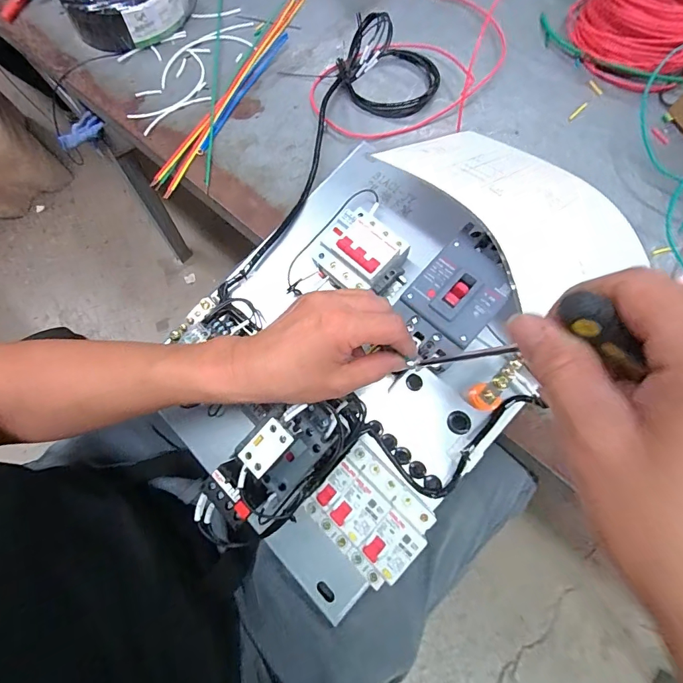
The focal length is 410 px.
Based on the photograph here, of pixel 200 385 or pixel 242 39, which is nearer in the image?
pixel 200 385

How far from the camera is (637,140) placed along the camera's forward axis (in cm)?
57.2

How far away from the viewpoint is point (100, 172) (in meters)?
1.24

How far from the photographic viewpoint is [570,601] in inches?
38.73

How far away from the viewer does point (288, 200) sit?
51.6cm

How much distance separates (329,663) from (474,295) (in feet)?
1.17

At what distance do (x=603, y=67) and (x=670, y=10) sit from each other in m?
0.10

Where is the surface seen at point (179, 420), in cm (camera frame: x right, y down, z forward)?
(-19.2, 8.9, 47.5)

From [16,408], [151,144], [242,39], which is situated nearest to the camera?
[16,408]

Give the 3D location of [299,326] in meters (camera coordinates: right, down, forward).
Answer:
(-0.034, -0.014, 0.312)

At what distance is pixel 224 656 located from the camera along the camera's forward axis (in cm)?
37.9

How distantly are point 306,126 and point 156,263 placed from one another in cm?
78.2

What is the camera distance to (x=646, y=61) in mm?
569

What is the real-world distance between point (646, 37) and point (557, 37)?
0.398 feet

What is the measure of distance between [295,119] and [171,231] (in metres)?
0.67

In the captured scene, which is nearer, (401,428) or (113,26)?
(401,428)

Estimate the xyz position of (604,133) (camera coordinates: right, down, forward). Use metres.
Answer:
(0.356, -0.291, 0.577)

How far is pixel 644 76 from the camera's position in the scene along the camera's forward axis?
0.58 meters

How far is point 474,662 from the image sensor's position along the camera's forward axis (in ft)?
3.07

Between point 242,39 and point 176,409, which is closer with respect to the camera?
point 176,409

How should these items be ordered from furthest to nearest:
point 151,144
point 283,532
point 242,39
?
point 242,39 > point 151,144 > point 283,532

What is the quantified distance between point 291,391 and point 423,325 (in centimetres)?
15.3

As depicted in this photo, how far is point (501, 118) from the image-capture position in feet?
1.90
